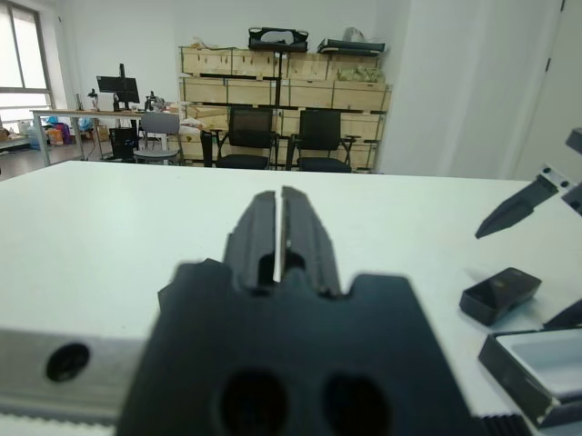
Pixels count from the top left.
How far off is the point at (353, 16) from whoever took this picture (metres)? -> Approximately 2.9 m.
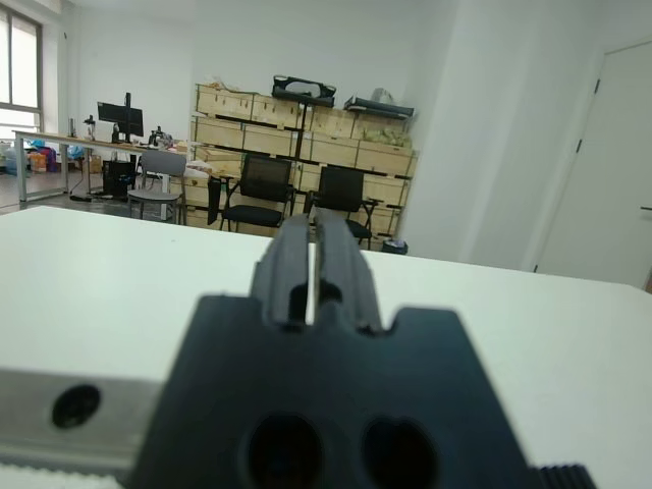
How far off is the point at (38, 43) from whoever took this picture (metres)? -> Approximately 3.9 m.
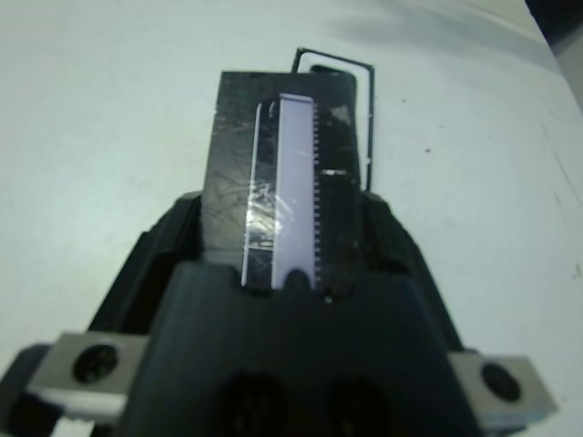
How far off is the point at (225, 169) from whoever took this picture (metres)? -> Approximately 0.1 m.
